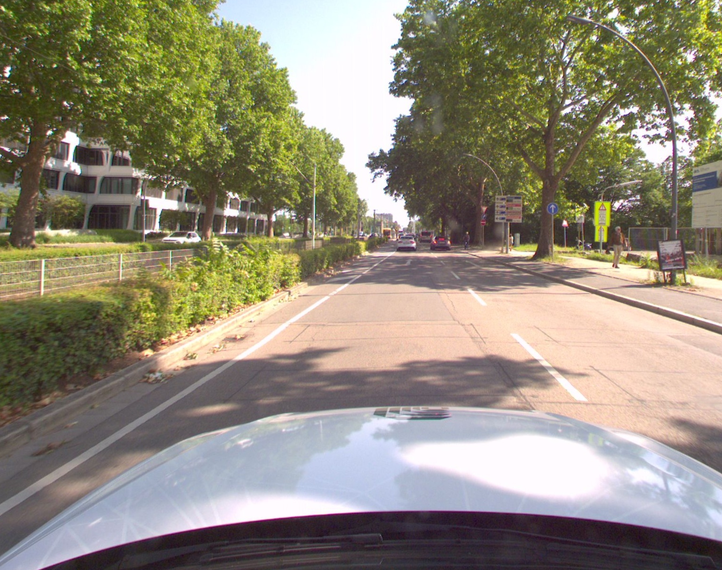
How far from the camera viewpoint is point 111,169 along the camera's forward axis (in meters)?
59.4

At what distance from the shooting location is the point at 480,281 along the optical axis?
16464mm

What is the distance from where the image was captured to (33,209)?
29055mm

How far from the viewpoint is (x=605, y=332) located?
766 cm

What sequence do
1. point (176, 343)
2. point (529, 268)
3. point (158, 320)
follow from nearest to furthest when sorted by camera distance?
point (158, 320) → point (176, 343) → point (529, 268)

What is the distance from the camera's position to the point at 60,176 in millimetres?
55703

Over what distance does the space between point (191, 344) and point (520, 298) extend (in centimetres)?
817

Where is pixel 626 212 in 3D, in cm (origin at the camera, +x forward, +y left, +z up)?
(5256, -3252, 864)

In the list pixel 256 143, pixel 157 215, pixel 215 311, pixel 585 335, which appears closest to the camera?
pixel 585 335

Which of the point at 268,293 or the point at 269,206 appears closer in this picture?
the point at 268,293

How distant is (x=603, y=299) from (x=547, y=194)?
1482cm

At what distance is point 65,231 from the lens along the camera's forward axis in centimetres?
4613

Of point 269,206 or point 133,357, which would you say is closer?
point 133,357

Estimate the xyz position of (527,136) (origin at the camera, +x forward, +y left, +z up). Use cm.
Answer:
(2469, -956, 835)

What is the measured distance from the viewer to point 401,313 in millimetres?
9379

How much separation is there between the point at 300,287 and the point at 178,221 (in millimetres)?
49785

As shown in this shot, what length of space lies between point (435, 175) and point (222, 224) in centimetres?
4052

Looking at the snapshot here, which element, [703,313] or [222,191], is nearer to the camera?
[703,313]

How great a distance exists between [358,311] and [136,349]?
4.62 m

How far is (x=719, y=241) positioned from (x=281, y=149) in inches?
1638

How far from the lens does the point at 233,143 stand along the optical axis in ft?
162

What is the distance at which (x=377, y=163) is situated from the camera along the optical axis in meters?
51.9

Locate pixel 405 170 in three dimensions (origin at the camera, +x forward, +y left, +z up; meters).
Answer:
(48.19, -4.96, 12.28)
